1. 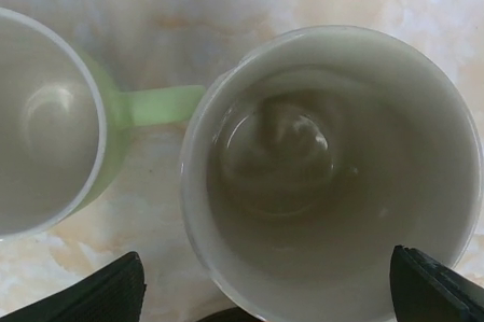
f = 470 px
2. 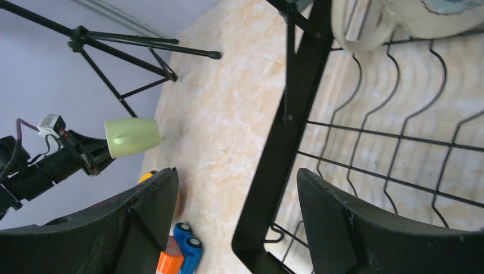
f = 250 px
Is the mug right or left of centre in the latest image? Left
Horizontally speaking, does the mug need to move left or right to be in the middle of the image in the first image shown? Left
